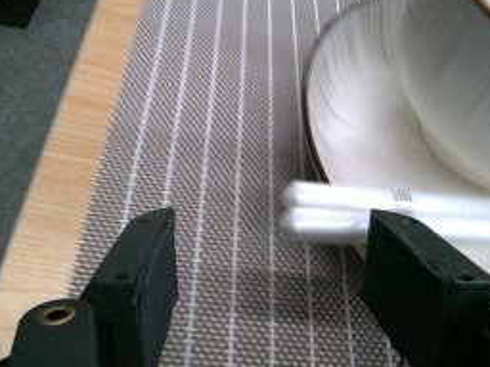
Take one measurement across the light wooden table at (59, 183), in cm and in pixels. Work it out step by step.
Physical size ≈ 2.1 cm
Edges: (34, 174), (90, 194)
Size in the image = √((90 − 34)² + (194 − 174)²) = 59 px
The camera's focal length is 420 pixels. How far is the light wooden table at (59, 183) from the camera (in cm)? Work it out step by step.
Distance = focal length × physical size ÷ size in the image = 420 × 2.1 ÷ 59 = 14.9 cm
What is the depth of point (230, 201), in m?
0.152
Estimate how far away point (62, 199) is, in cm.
14.2
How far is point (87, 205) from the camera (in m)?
0.143
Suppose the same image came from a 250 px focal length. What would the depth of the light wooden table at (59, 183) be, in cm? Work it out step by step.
Distance = focal length × physical size ÷ size in the image = 250 × 2.1 ÷ 59 = 8.9 cm
